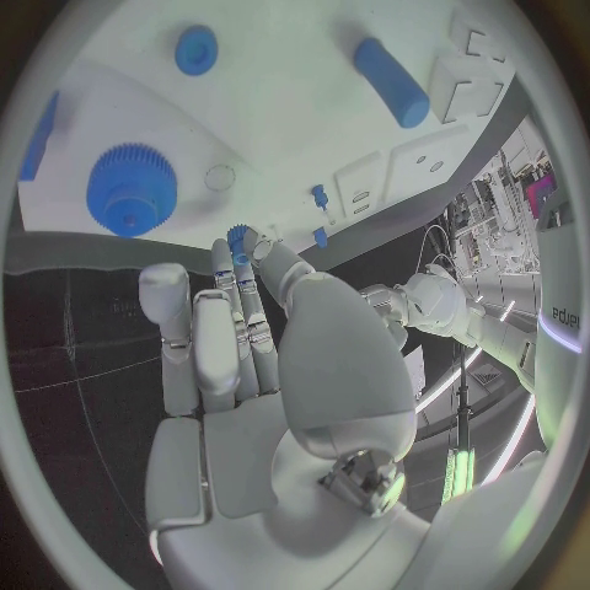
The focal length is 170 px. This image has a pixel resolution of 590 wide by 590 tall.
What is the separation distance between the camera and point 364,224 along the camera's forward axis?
322mm

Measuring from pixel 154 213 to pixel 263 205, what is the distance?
106 mm

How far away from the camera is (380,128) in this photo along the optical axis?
99mm

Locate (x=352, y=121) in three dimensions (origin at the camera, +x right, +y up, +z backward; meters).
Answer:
(0.046, 0.101, -0.090)

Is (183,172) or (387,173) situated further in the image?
(387,173)

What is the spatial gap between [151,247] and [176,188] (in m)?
0.09

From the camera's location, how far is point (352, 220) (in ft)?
0.89

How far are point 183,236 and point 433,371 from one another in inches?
64.38

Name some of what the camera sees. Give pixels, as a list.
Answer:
- small blue toothed gear [240,235]

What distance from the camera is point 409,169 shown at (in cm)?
14.6

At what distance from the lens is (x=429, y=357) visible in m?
1.00

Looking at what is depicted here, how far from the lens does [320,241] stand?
0.27 m

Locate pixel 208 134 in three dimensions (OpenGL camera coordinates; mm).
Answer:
(-47, 74, -72)

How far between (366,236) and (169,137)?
47.0cm

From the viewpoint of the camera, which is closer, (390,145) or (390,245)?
(390,145)

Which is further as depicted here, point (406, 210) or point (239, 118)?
point (406, 210)

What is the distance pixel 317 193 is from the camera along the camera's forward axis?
0.16 meters

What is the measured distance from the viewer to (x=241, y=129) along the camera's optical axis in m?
0.07
